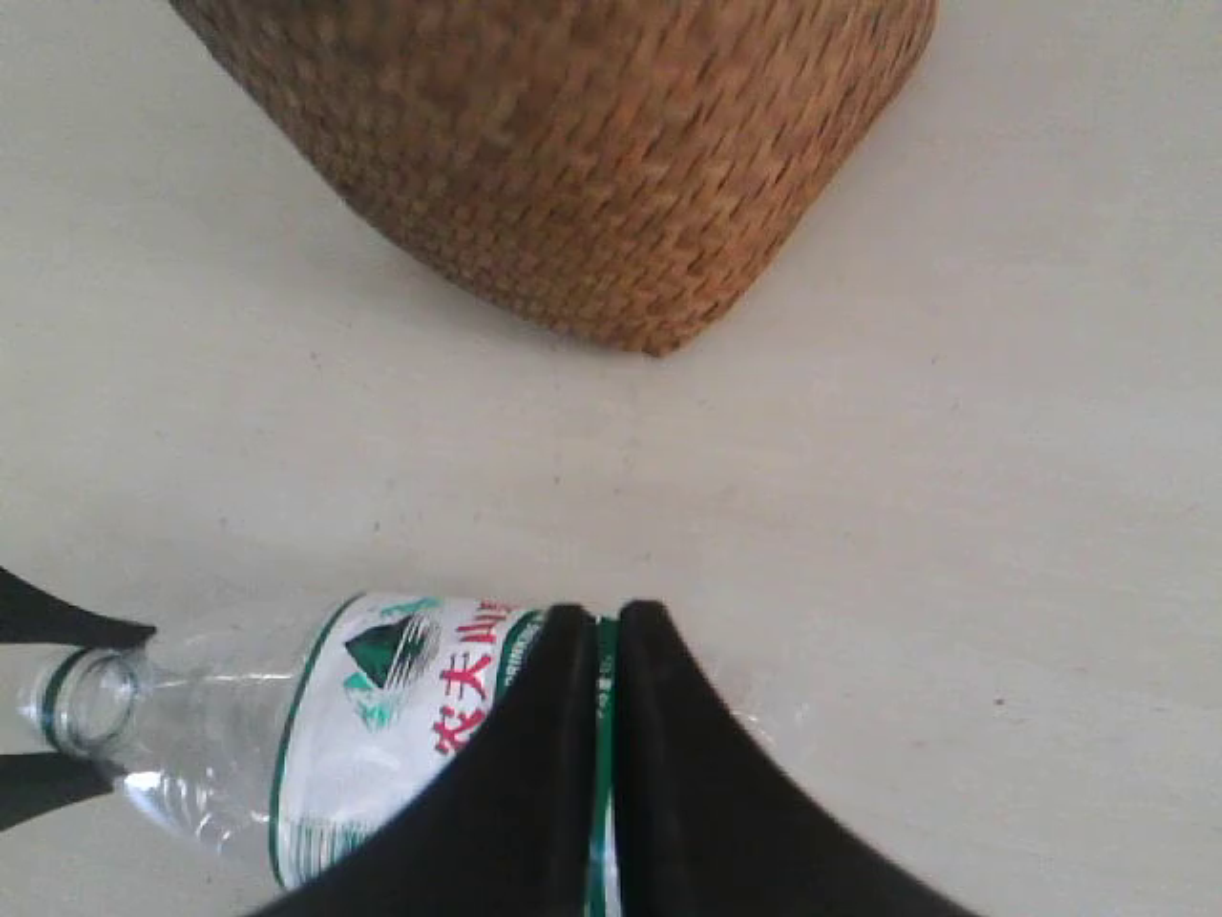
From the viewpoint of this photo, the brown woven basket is 24.3 centimetres away.
